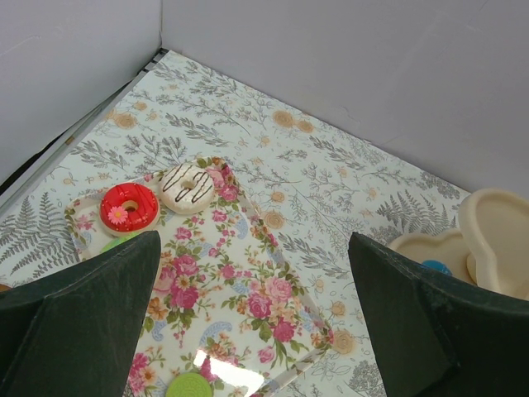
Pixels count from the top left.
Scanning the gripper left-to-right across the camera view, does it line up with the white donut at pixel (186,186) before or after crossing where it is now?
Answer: Before
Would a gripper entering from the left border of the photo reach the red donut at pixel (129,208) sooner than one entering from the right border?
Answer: Yes
